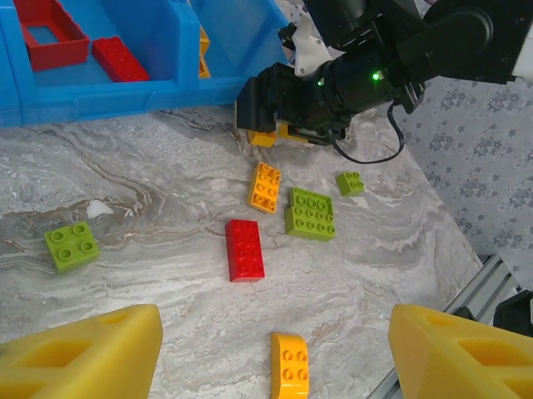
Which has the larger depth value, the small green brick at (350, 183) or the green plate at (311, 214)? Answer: small green brick
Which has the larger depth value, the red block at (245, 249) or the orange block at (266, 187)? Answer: orange block
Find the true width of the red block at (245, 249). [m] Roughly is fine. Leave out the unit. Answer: 0.04
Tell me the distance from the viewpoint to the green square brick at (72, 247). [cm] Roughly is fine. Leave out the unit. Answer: 26
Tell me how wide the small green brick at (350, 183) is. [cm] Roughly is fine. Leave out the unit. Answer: 4
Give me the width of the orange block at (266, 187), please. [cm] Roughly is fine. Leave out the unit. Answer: 4
